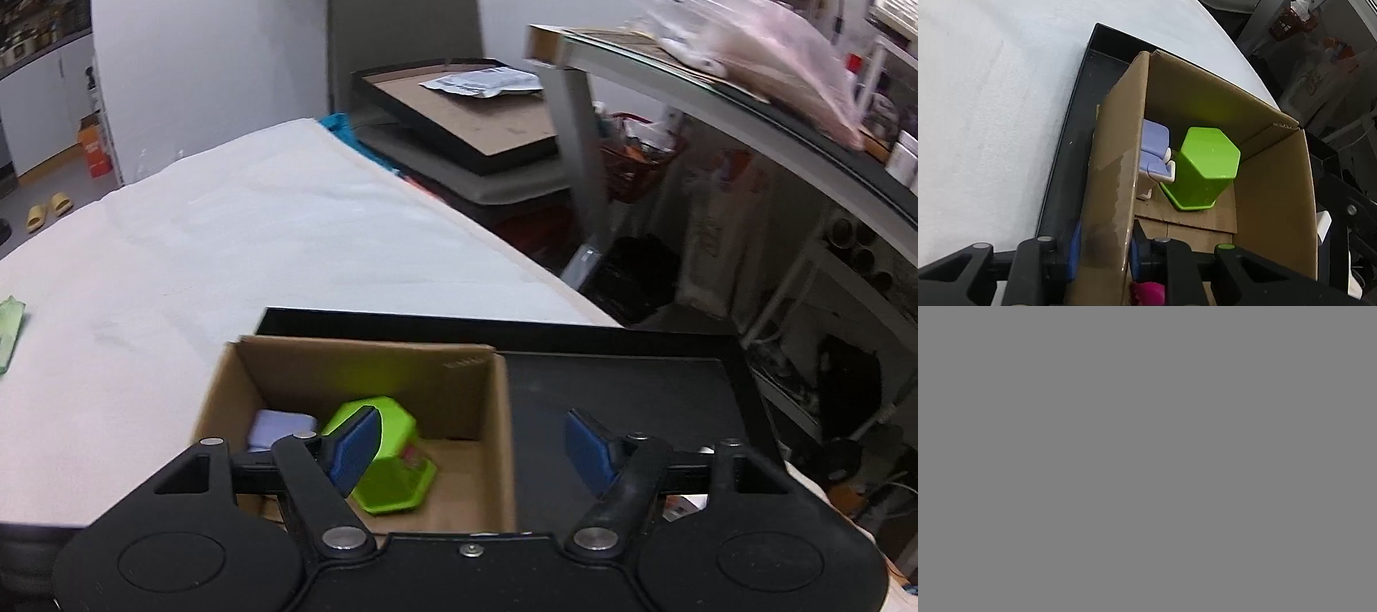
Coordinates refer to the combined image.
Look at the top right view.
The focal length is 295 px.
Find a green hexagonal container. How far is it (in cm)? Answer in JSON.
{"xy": [1203, 165], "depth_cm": 19.7}
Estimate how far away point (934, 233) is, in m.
0.16
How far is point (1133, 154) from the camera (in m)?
0.13
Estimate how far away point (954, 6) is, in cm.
23.6
